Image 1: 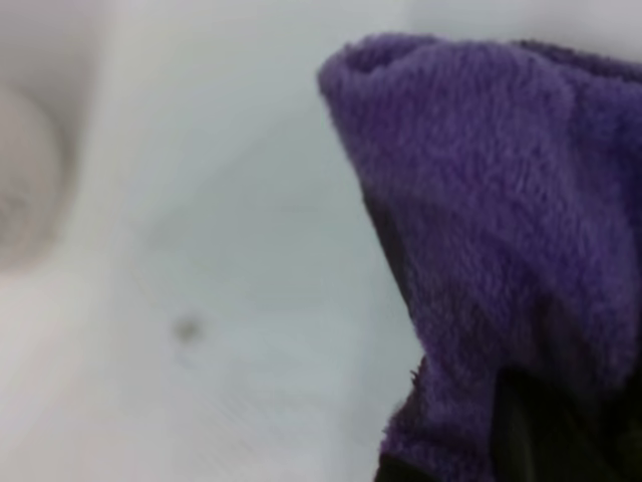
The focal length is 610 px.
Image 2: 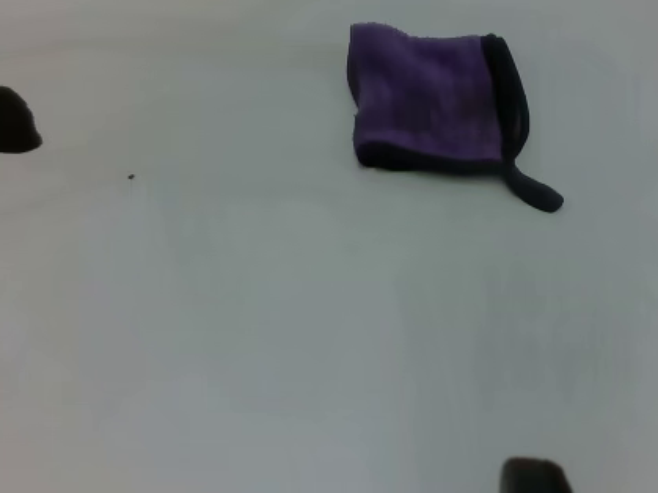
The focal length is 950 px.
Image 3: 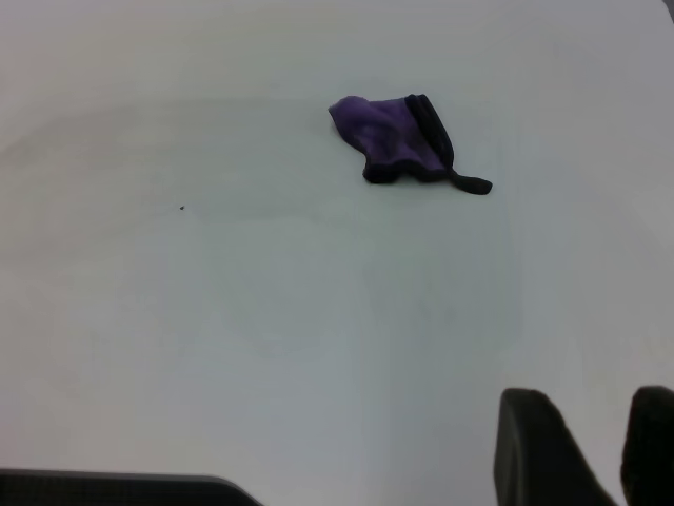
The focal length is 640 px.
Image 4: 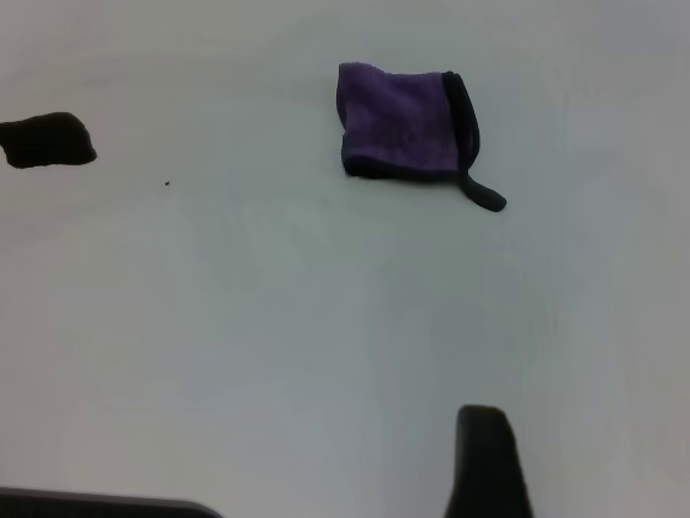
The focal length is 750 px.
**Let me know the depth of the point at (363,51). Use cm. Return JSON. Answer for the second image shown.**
{"estimate_cm": 62.7}

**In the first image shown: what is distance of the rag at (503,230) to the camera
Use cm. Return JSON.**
{"estimate_cm": 11.0}

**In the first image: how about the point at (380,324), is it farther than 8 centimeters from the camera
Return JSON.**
{"estimate": true}

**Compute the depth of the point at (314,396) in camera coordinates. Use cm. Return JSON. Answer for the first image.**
{"estimate_cm": 14.2}

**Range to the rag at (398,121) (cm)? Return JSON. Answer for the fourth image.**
{"estimate_cm": 61.2}

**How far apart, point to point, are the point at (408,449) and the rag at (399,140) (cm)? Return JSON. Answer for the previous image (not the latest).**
{"estimate_cm": 29.2}

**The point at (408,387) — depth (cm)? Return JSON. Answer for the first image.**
{"estimate_cm": 13.4}

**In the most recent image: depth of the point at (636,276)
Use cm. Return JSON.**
{"estimate_cm": 54.9}

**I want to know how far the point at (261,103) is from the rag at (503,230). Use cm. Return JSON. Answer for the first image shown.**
{"estimate_cm": 6.5}

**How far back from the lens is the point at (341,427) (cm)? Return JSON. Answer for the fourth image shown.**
{"estimate_cm": 48.6}

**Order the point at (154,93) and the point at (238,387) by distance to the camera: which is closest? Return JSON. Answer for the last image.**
{"estimate": "point at (238,387)"}

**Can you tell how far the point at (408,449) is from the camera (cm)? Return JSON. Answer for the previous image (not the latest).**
{"estimate_cm": 47.0}

